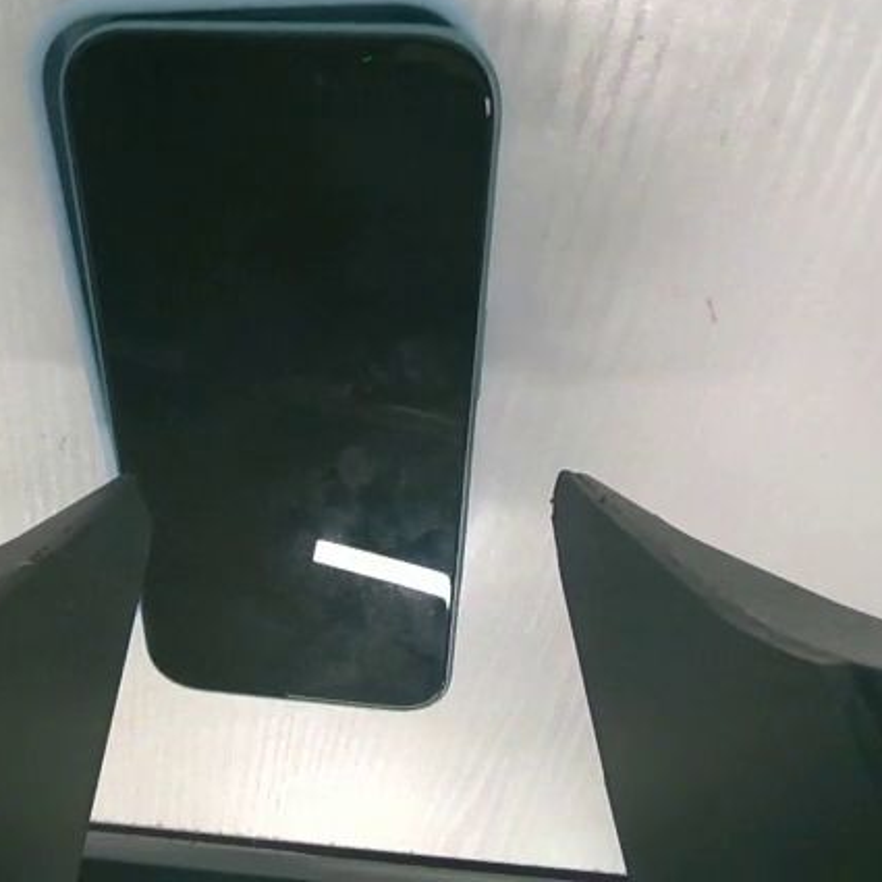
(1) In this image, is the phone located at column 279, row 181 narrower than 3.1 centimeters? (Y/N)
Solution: N.
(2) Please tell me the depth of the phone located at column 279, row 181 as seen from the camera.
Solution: Roughly 13.6 centimeters.
